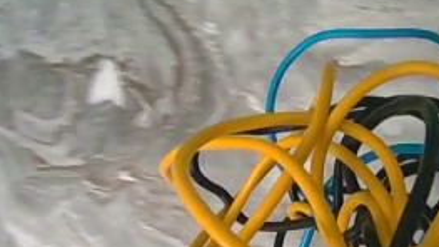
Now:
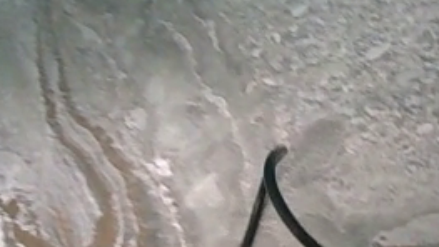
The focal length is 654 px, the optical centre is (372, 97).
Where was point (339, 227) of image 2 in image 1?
[318, 57]
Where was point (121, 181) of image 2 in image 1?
[186, 40]
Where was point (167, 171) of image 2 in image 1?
[213, 30]
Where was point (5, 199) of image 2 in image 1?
[119, 60]
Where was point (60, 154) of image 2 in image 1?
[149, 26]
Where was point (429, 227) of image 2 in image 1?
[370, 50]
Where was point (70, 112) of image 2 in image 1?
out of view
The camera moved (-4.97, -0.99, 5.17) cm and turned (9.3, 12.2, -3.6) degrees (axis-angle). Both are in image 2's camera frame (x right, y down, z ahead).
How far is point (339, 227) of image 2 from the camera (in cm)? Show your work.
Same point in image 1: (318, 57)
Lens distortion: small
Corrected for the turn = (318, 57) rotated by (-9.3, -12.2, 3.6) degrees = (172, 156)
Parallax in x = 172 - 339 = -167 px
Pixels from centre = 172 - 372 = -200 px
Depth = (focal length * move right - pixels from centre * move ahead) / parallax = (654 * (-4.97) - (-200) * 5.17) / (-167) = (-3250.38 - (-1034)) / (-167) = -2216.38 / (-167) = 13.3 cm
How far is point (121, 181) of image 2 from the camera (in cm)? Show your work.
Same point in image 1: (186, 40)
Lens distortion: small
Corrected for the turn = (186, 40) rotated by (-9.3, -12.2, 3.6) degrees = (25, 129)
Parallax in x = 25 - 121 = -96 px
Pixels from centre = 25 - 372 = -347 px
Depth = (focal length * move right - pixels from centre * move ahead) / parallax = (654 * (-4.97) - (-347) * 5.17) / (-96) = (-3250.38 - (-1793.99)) / (-96) = -1456.39 / (-96) = 15.2 cm
